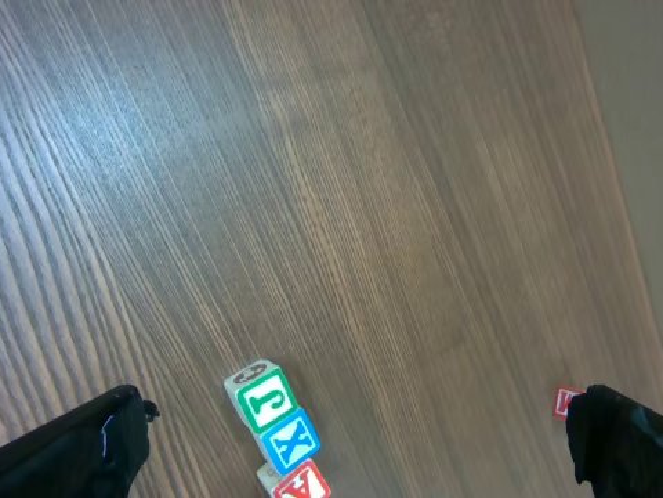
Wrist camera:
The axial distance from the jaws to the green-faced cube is 12.5 cm.
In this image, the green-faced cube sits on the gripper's left.
